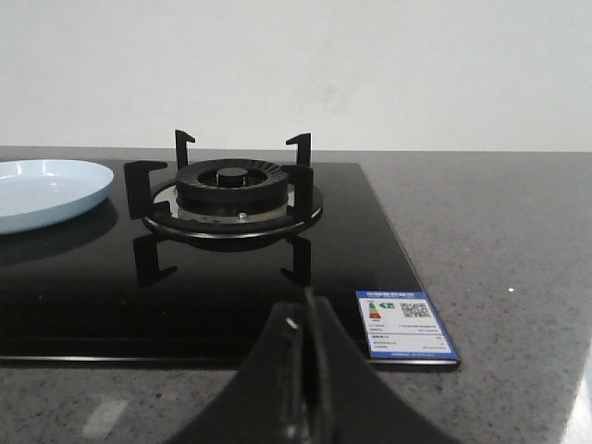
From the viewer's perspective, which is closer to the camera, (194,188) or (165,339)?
(165,339)

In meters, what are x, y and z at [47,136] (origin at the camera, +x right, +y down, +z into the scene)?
(-0.383, -0.117, 0.717)

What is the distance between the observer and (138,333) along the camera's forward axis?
261 millimetres

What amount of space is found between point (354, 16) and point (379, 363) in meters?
0.55

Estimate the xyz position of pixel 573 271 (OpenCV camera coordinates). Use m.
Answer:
(0.218, 0.047, 0.357)

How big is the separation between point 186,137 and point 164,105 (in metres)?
0.23

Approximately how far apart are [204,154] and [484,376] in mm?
532

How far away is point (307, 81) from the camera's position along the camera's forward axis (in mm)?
691

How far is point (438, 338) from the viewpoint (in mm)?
258

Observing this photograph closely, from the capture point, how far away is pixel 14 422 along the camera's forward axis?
207mm

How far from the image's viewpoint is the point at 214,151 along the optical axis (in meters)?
0.71

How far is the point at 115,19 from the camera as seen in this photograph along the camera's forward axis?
0.65 m

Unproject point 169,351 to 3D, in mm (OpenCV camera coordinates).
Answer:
(-67, 76, 247)

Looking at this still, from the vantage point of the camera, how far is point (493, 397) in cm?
22.7

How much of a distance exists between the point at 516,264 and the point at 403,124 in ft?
1.30

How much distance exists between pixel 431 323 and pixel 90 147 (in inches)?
24.22

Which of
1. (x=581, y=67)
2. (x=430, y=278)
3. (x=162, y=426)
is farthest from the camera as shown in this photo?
(x=581, y=67)

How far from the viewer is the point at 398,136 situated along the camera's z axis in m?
0.73

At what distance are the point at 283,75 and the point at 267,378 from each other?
0.65 m

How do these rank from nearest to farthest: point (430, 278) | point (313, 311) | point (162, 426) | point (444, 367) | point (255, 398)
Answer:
point (255, 398) < point (313, 311) < point (162, 426) < point (444, 367) < point (430, 278)

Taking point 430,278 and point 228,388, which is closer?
point 228,388

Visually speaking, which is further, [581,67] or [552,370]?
[581,67]

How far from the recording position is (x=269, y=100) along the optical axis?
702 mm
